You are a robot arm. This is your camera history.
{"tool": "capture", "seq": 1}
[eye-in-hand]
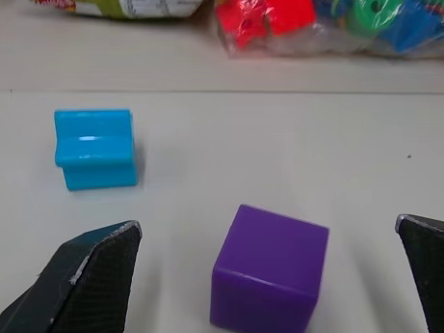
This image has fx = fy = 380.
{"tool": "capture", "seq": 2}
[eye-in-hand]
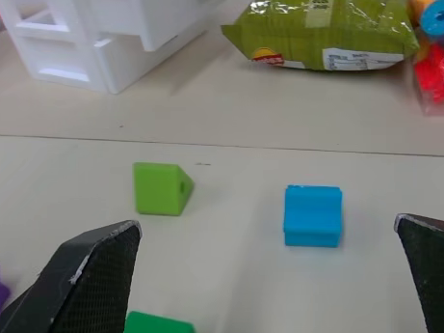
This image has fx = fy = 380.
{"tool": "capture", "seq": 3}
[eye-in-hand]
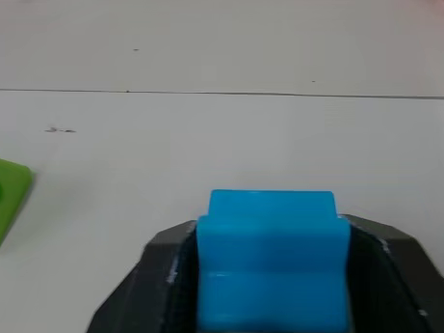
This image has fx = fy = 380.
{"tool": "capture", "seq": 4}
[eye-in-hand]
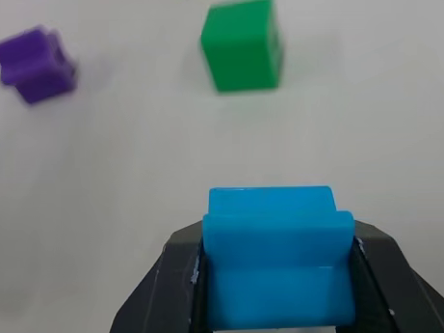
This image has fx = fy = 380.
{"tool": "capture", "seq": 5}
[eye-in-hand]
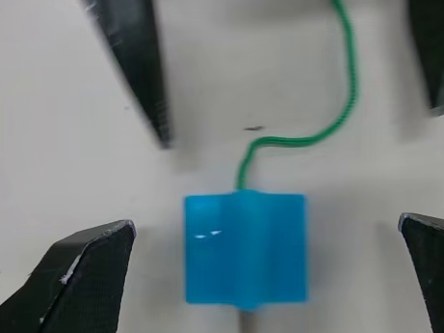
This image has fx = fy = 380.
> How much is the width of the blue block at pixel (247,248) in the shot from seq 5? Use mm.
approx. 33 millimeters
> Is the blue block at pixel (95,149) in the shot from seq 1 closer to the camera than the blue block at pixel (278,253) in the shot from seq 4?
nope
